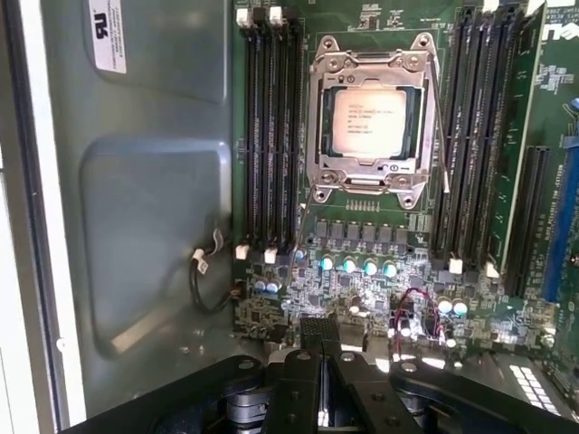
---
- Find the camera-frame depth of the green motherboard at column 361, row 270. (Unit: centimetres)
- 24.1 cm
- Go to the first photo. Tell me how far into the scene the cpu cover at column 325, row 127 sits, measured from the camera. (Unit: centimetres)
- 22.4 cm
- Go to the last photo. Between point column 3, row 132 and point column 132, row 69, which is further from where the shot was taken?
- point column 132, row 69
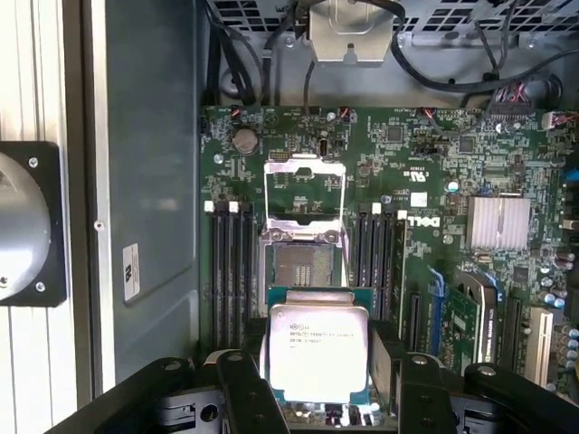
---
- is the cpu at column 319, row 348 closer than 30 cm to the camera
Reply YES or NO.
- YES
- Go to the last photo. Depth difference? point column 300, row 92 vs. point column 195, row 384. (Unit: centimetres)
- 20.3 cm
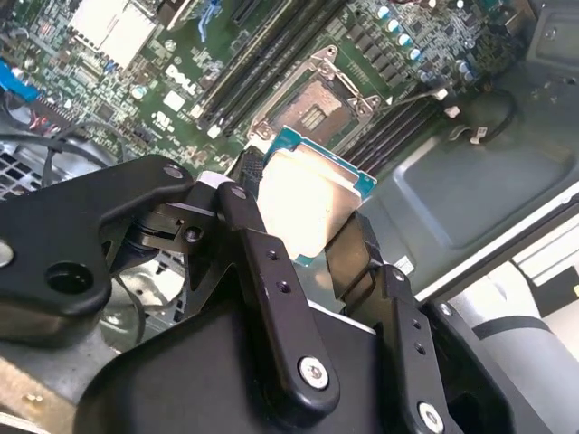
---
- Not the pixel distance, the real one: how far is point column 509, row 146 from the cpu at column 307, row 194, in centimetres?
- 19.3 cm
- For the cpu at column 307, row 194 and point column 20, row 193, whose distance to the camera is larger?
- point column 20, row 193
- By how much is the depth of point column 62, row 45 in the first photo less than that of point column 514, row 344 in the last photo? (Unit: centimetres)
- 22.9 cm
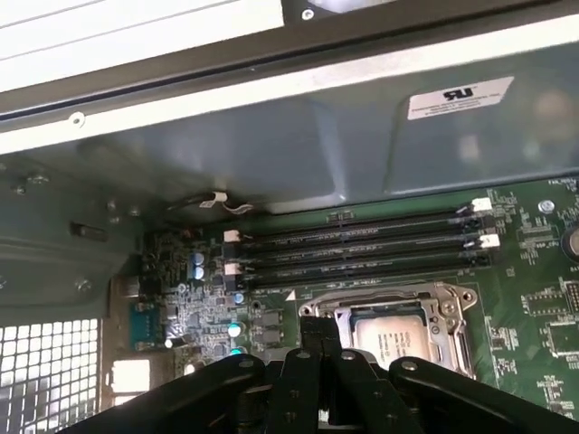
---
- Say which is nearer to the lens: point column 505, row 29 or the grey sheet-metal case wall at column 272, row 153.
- point column 505, row 29
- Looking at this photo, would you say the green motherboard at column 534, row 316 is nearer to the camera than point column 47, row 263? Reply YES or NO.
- NO
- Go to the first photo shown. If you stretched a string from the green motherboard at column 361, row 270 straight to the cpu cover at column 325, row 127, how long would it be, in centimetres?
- 9.7 cm
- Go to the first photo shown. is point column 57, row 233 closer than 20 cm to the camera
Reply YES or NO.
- YES
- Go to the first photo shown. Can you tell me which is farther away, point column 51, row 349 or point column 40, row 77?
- point column 51, row 349
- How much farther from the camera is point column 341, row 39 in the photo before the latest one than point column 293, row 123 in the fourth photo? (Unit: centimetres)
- 15.1 cm
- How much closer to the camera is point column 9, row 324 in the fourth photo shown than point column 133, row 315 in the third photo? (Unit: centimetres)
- 14.5 cm
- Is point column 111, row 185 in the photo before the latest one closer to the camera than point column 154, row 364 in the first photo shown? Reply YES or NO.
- YES
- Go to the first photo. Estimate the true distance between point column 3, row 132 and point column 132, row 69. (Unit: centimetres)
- 6.0 cm
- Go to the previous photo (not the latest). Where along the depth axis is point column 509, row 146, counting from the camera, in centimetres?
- 25.6 cm
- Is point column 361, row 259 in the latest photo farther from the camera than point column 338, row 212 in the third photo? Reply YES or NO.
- YES
